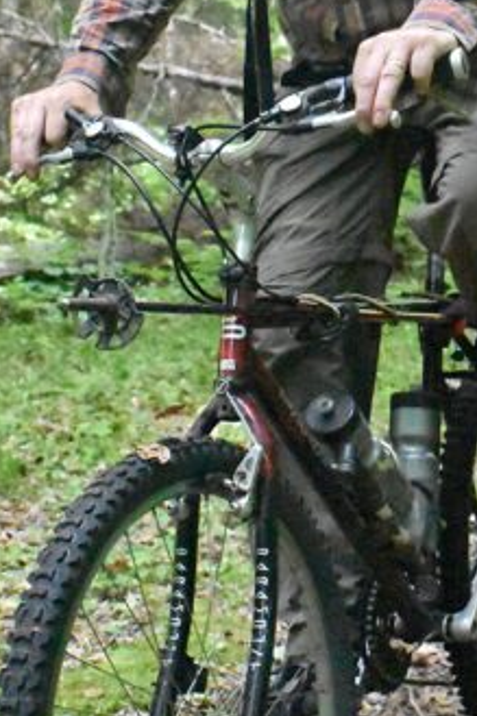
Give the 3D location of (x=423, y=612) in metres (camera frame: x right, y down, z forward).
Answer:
(0.39, 0.53, 3.59)

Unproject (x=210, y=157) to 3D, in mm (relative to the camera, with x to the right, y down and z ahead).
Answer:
(-48, -335, 2788)

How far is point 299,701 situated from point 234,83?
9.25 m

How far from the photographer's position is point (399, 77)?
104 inches

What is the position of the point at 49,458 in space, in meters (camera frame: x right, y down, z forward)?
(-0.76, 0.40, 6.86)

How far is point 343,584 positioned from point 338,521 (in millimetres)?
160

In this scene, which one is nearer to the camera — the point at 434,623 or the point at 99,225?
the point at 434,623

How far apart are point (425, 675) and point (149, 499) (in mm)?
2302

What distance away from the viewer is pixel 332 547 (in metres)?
3.29

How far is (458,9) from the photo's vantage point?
9.30ft

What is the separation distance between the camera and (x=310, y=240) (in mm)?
3448

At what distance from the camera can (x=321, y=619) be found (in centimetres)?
304

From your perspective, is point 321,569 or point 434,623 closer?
point 321,569

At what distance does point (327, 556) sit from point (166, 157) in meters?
0.79

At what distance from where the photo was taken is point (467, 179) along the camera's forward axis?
3.29 m

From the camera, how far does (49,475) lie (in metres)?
6.66

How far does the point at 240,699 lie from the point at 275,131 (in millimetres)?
985

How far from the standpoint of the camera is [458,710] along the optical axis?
458 cm

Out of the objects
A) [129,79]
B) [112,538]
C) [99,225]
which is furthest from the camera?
[99,225]

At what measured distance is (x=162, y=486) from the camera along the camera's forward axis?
2.78 metres

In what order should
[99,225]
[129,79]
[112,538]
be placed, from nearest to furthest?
[112,538] < [129,79] < [99,225]

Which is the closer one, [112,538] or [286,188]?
[112,538]

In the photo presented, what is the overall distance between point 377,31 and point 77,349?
208 inches
